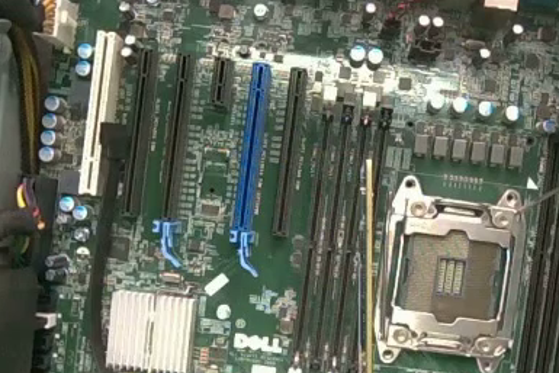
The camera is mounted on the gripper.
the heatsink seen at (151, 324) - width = 4.5 cm.
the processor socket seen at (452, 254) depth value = 31.2 cm.
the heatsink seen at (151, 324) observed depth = 30.8 cm.
